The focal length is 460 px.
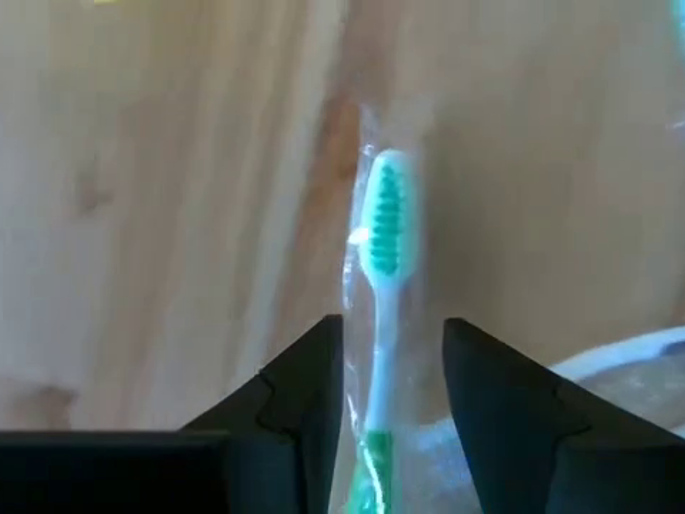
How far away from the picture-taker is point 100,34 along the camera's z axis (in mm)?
112

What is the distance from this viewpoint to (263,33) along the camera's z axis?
11.4 centimetres

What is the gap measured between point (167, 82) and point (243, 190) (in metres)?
0.03

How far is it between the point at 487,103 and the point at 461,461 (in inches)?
3.66

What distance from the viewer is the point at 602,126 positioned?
0.392 ft

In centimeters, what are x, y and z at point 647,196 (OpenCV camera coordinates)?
(8.1, -1.6, 12.1)

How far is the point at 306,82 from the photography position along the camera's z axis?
4.55 inches

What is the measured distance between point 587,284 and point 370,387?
2.53 inches

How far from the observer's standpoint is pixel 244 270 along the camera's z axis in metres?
0.12

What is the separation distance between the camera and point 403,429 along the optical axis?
0.393ft

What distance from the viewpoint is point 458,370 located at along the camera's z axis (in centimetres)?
9.0

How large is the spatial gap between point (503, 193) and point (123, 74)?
0.327 ft

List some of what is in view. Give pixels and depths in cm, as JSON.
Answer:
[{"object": "green-bristled toothbrush", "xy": [380, 309], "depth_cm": 11.6}]

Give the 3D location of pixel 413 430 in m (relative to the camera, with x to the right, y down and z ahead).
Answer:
(0.019, 0.045, 0.120)

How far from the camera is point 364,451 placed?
0.12 metres
